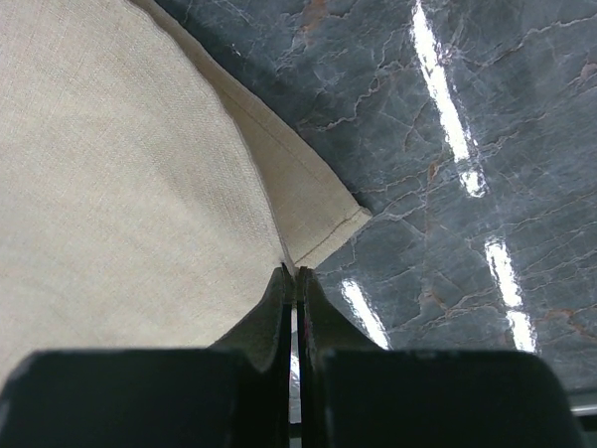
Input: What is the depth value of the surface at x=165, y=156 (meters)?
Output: 0.19 m.
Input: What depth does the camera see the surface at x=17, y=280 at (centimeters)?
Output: 27 cm.
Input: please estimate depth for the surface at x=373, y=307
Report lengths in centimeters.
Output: 24 cm.
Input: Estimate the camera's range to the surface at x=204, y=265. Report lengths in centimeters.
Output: 22 cm.
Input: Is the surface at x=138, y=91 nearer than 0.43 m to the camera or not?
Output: Yes.
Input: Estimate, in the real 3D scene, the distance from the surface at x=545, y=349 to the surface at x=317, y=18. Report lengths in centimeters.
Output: 23 cm.
